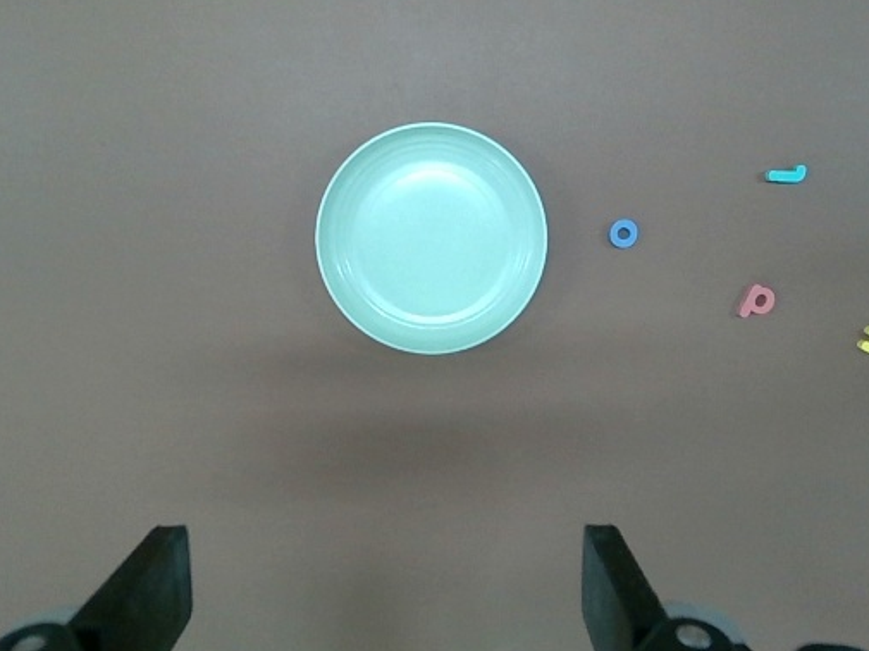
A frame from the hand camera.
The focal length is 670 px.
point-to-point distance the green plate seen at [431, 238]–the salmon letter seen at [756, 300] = 29.9 cm
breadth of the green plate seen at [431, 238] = 19.7 cm
